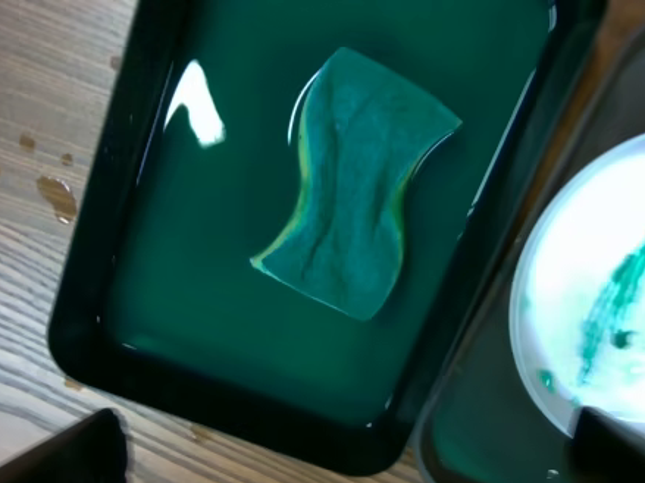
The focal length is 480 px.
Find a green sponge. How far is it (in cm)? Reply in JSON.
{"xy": [375, 124], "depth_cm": 21.6}
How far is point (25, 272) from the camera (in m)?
0.260
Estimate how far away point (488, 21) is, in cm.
23.4
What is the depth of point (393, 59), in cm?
23.8
